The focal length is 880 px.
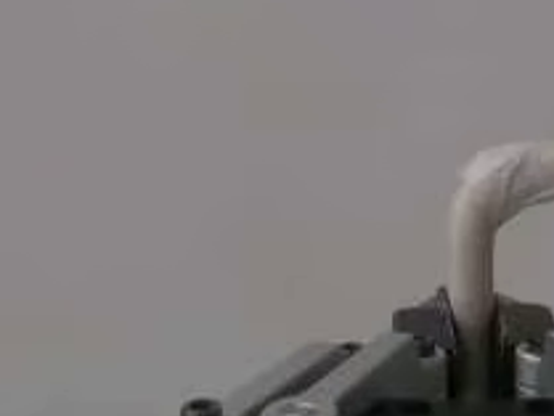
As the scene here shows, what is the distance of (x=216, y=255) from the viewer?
52.0 cm

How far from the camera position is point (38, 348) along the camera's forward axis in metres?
0.535

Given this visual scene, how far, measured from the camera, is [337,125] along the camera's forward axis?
50.4cm

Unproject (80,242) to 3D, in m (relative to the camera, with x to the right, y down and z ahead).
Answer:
(-0.109, 0.018, 0.526)

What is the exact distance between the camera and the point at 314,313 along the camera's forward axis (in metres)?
0.518

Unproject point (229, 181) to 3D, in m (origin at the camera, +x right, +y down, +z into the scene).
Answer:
(-0.026, -0.016, 0.514)

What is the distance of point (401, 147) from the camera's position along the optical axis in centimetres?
50.2

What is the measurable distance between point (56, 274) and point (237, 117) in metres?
0.135

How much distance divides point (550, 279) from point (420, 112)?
13.4 cm

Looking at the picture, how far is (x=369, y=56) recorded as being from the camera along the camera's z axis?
1.634 ft

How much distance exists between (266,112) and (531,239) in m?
0.179

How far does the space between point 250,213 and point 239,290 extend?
0.146 ft

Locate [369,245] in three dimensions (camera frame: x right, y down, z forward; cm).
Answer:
(5.5, 2.1, 51.0)

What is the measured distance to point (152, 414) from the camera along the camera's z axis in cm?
53.4

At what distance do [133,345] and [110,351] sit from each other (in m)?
0.014

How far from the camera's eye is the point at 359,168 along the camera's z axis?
0.505 m

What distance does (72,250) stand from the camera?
52.7 centimetres
